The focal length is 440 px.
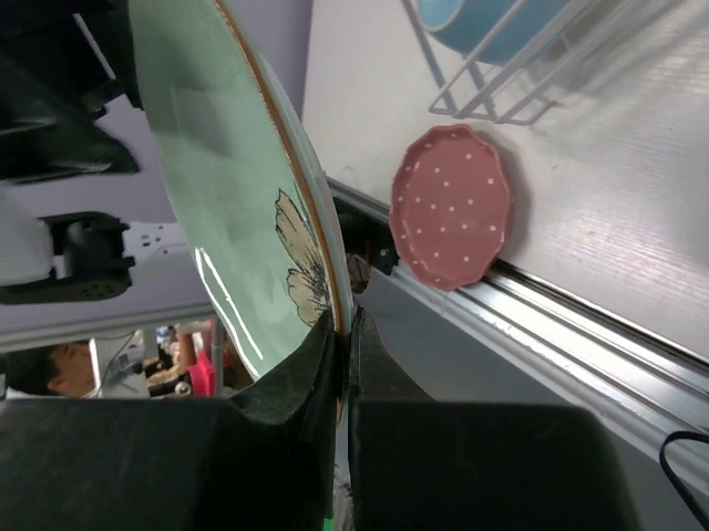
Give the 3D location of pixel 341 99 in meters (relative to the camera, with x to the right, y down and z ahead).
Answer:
(-0.035, -0.273, 0.718)

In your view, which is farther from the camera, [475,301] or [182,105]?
[475,301]

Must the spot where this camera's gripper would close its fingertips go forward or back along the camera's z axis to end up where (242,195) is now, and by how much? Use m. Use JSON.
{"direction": "forward", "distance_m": 0.026}

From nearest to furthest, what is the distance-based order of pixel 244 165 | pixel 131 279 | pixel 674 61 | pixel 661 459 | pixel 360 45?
pixel 244 165, pixel 674 61, pixel 661 459, pixel 131 279, pixel 360 45

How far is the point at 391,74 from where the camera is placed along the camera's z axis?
60.6cm

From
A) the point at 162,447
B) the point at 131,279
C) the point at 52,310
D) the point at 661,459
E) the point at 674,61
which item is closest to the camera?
the point at 162,447

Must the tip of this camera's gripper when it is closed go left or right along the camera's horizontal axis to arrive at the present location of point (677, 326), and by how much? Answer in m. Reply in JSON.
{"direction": "right", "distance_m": 0.259}

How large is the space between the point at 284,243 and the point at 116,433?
133 mm

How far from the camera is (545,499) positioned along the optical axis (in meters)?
0.029

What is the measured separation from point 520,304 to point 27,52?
445 mm

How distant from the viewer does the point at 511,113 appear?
0.452 m

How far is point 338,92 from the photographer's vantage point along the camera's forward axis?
2.371 ft

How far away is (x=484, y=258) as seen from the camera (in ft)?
1.598

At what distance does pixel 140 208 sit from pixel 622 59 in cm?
70.9

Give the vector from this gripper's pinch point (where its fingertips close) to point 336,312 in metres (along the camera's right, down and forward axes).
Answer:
(-0.002, -0.005, -0.029)

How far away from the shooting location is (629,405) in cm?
38.0

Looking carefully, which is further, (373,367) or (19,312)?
(19,312)

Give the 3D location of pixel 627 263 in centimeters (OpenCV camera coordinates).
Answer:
(22.9, 0.0, 37.2)

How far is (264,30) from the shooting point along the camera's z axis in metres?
0.779

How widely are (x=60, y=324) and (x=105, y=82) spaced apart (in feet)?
2.131

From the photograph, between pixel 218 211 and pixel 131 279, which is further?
pixel 131 279

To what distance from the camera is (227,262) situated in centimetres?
22.0

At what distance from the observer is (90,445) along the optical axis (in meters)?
0.031

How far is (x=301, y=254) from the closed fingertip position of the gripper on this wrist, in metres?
0.027

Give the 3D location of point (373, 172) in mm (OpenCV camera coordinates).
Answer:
(17, -140, 664)

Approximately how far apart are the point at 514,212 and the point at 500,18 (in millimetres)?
198

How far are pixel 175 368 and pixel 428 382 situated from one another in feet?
3.276
